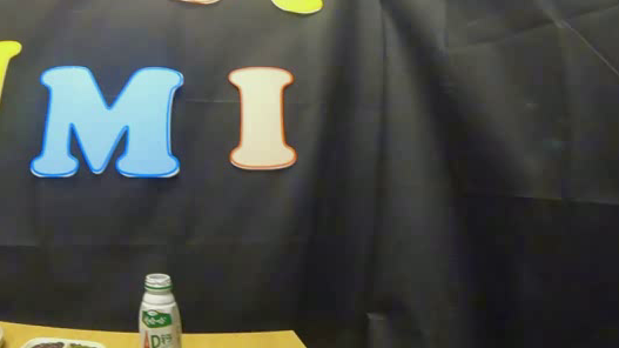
distance between point [18, 335] and the small drink bottle @ [161, 327]: 39.8 cm.
farther item, point [229, 287] vs the small drink bottle @ [161, 327]: Point [229, 287].
point [155, 220] range from camera: 84.0 cm.
point [184, 273] camera depth: 85.0 cm.
camera-to-point [18, 335] distance: 54.2 cm.
camera distance point [165, 113] minus point [565, 131]: 29.5 cm.
point [410, 252] depth: 89.5 cm.
